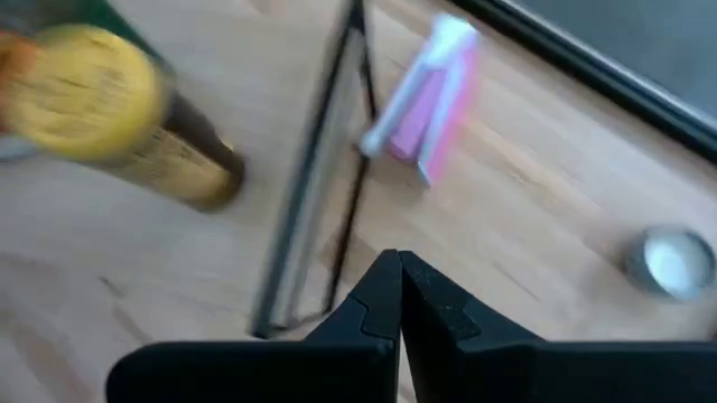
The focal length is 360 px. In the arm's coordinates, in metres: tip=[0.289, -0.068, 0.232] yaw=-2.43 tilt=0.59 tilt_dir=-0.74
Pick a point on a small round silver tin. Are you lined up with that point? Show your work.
Small round silver tin: pixel (670, 259)
Going straight down, the gripper lands at: (396, 279)
Gap right in the image ~ 0.237 m
Gap up in the image ~ 0.018 m
Image right, in the arm's axes = (cos(yaw), sin(yaw)) = (cos(-2.43), sin(-2.43)) = (-0.757, -0.653)
Image up, in the arm's axes = (-sin(yaw), cos(yaw)) = (0.653, -0.757)
Move = gap right * image right + gap up * image up = 0.237 * (-0.757, -0.653) + 0.018 * (0.653, -0.757) = (-0.168, -0.168) m
Goal = tip + move = (0.289, -0.068) + (-0.168, -0.168) = (0.121, -0.236) m
Distance to move = sqrt((-0.168)**2 + (-0.168)**2) = 0.238 m
Lined up (within 0.02 m)? 0.238 >= 0.02, so no
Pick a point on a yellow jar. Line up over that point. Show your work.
Yellow jar: pixel (101, 101)
Going straight down, the gripper lands at: (396, 279)
Gap right in the image ~ -0.167 m
Gap up in the image ~ 0.095 m
Image right, in the arm's axes = (cos(yaw), sin(yaw)) = (cos(-2.43), sin(-2.43)) = (-0.757, -0.653)
Image up, in the arm's axes = (-sin(yaw), cos(yaw)) = (0.653, -0.757)
Move = gap right * image right + gap up * image up = -0.167 * (-0.757, -0.653) + 0.095 * (0.653, -0.757) = (0.188, 0.037) m
Goal = tip + move = (0.289, -0.068) + (0.188, 0.037) = (0.477, -0.031) m
Distance to move = sqrt(0.188**2 + 0.037**2) = 0.192 m
Lined up before moving (within 0.02 m)? 0.192 >= 0.02, so no
